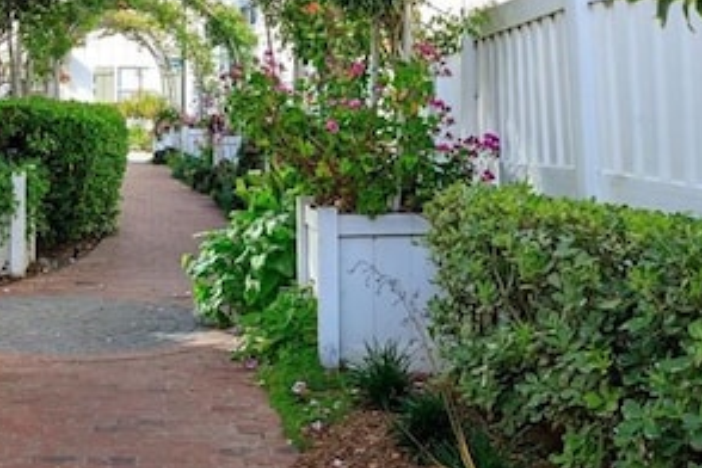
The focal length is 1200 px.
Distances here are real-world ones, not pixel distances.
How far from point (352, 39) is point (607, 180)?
295 centimetres

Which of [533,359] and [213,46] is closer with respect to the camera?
[533,359]

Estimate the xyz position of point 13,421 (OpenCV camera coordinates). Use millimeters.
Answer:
(-1650, 922, 5787)

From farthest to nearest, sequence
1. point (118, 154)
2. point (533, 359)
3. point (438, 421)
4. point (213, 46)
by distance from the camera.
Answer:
point (213, 46)
point (118, 154)
point (438, 421)
point (533, 359)

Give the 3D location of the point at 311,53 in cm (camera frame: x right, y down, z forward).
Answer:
(-26, -120, 794)

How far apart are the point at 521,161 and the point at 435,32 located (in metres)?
1.42

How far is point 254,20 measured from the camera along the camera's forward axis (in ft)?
70.0

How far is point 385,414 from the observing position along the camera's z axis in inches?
228

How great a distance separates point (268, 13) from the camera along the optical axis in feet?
37.4

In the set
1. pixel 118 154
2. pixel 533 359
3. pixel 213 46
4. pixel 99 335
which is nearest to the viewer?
pixel 533 359

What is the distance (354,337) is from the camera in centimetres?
676

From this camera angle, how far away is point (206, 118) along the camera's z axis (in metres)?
22.1

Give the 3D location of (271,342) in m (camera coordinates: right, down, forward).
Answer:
(-0.48, 0.65, 7.25)

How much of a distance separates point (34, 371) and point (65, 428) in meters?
1.42

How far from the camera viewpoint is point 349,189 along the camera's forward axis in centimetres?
681

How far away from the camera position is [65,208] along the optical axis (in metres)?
12.9

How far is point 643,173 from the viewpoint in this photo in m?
5.02

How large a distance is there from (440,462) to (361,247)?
90.6 inches

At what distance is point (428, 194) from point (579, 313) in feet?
9.76

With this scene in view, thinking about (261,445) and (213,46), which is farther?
(213,46)

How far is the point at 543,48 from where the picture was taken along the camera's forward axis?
5.98 meters

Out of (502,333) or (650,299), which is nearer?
(650,299)

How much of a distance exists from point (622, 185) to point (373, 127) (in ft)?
6.32
